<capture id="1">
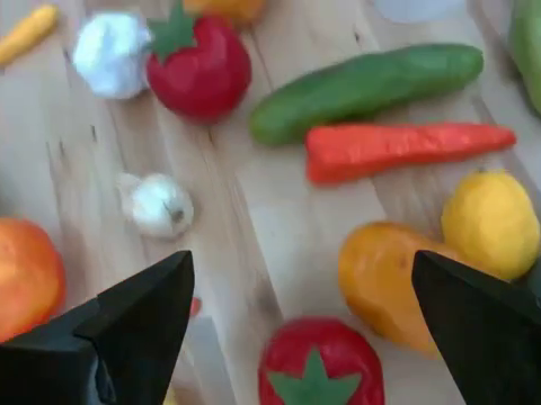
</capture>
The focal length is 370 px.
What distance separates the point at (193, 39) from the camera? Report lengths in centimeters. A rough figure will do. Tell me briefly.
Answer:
About 22 centimeters from the camera.
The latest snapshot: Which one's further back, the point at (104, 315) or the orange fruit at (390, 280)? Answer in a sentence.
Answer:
The orange fruit at (390, 280) is further away.
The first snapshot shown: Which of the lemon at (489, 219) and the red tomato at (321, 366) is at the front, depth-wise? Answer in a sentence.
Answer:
The red tomato is nearer the lens.
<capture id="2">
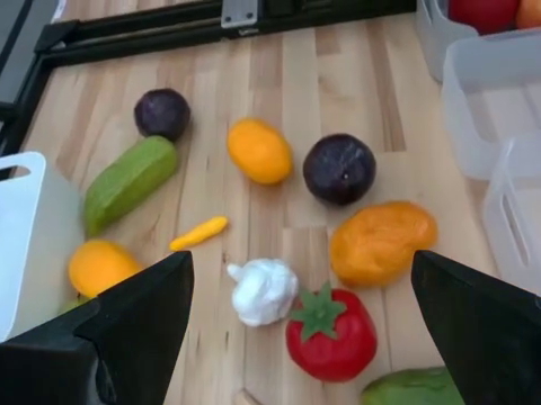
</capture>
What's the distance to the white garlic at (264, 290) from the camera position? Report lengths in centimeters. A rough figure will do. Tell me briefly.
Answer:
29 centimeters or so.
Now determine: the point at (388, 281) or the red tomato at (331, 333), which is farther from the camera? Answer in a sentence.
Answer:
The farther one is the point at (388, 281).
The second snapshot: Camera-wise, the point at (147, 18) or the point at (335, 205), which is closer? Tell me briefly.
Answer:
Going with the point at (335, 205).
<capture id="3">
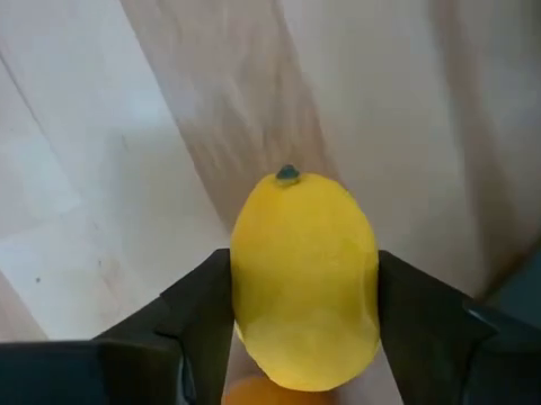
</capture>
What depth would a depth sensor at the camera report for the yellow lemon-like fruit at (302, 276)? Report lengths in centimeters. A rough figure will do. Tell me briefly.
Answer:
9 centimeters.
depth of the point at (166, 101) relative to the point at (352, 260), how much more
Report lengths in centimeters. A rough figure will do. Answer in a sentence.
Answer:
The point at (166, 101) is farther by 3 centimeters.
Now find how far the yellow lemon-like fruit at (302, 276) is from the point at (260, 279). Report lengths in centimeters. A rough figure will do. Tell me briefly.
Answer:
Somewhere around 1 centimeter.
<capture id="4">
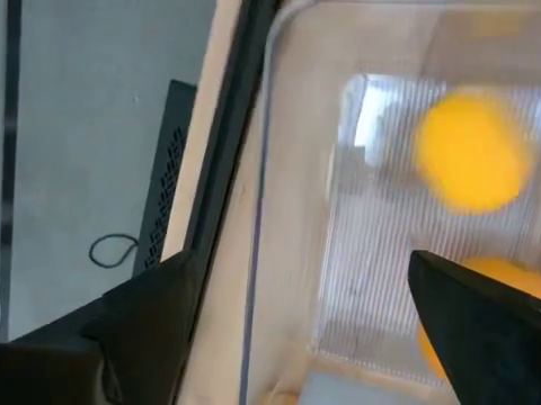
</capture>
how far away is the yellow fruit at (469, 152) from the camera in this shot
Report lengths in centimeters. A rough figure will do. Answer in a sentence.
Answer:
It's 18 centimeters away.
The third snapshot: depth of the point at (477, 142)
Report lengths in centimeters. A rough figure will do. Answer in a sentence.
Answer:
I'd estimate 13 centimeters.
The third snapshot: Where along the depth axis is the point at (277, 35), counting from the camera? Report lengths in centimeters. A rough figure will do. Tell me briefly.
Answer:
About 12 centimeters from the camera.
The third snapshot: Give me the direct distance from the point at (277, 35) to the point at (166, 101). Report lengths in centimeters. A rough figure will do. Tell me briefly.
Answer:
4 centimeters or so.
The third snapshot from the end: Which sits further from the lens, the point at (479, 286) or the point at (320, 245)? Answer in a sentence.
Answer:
The point at (320, 245) is the more distant one.
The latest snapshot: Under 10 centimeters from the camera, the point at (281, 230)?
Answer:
No
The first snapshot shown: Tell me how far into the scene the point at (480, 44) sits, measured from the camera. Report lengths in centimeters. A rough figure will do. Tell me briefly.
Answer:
Somewhere near 28 centimeters.
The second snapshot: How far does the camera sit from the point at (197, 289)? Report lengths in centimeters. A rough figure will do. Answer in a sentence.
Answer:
It's about 35 centimeters away.
